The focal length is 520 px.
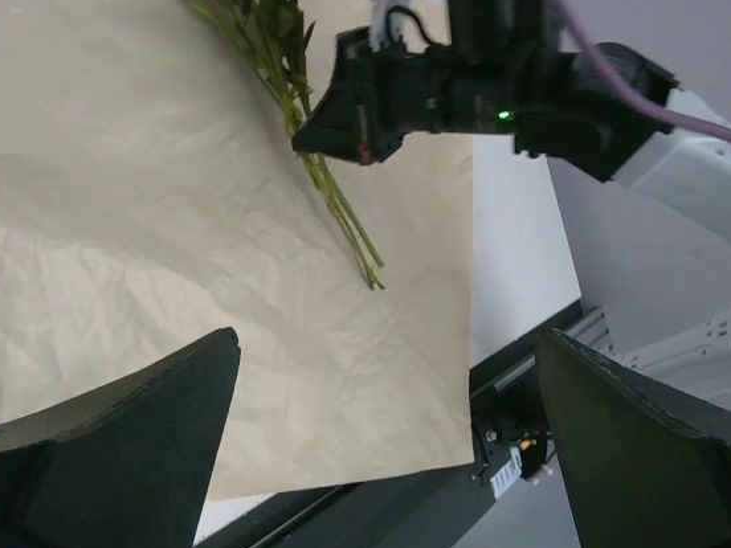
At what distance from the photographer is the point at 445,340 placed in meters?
0.62

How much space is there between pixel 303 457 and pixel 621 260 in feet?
2.10

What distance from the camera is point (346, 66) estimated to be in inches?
15.29

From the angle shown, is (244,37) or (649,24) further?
(649,24)

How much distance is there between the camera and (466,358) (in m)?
0.64

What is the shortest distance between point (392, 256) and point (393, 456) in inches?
8.34

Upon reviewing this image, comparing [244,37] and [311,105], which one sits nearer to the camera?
[244,37]

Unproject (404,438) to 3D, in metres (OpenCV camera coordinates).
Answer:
(0.041, 0.173, 0.543)

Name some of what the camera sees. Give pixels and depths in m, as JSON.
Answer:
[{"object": "stems", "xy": [348, 224], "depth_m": 0.537}, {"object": "paper", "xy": [163, 257], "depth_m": 0.413}]

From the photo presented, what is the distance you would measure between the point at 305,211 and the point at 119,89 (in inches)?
7.25

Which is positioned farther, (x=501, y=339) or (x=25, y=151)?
(x=501, y=339)

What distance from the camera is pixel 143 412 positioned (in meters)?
0.09

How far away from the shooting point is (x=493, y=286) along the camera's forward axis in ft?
2.29

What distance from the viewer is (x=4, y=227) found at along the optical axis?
0.35 m

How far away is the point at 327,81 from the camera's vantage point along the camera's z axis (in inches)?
21.70

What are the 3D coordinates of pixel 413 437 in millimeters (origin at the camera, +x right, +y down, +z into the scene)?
(52, 175, 552)

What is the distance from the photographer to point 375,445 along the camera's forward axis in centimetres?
51.8

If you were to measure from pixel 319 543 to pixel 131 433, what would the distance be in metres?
0.44
